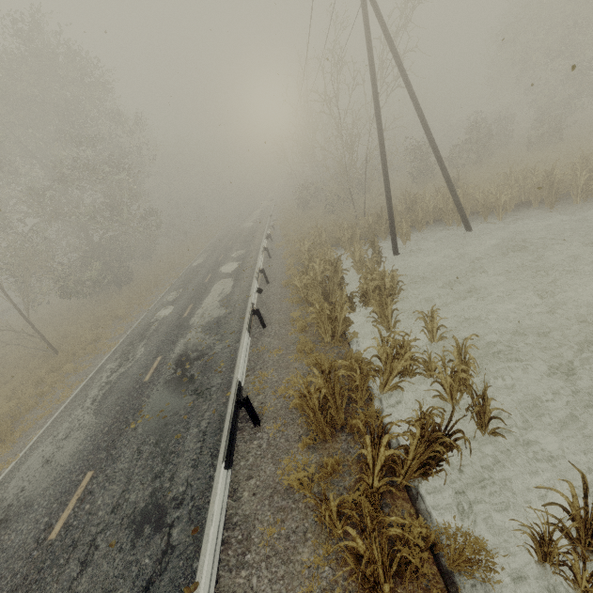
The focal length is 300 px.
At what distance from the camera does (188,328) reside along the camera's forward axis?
46.1 ft

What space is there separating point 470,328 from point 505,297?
1.99 metres

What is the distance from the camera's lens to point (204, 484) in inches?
254

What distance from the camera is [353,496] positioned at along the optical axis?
16.2ft

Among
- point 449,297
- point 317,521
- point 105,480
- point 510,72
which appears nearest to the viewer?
point 317,521

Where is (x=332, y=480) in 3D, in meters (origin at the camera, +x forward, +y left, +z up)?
(5.83, -0.69, -3.57)

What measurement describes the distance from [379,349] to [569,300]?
20.3 ft

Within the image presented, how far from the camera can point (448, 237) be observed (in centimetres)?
1546

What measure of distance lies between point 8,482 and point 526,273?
1753cm

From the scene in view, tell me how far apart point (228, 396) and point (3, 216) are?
20.5 m

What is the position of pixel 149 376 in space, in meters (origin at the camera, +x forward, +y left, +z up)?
(11.15, 5.45, -2.97)

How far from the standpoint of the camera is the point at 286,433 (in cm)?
719

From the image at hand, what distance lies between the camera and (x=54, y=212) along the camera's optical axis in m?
21.0

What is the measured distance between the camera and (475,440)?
6.23m

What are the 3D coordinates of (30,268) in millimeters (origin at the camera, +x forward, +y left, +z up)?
(16693, 14791, 1568)

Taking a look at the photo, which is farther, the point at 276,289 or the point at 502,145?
the point at 502,145

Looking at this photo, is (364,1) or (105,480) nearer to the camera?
(105,480)

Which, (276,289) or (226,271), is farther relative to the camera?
(226,271)

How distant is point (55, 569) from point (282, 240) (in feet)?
73.1

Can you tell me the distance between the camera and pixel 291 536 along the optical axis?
5.19 m

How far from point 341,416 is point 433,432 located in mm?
2187

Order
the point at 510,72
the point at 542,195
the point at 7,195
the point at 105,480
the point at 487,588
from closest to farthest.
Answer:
the point at 487,588 < the point at 105,480 < the point at 542,195 < the point at 7,195 < the point at 510,72

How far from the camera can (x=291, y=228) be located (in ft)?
85.6
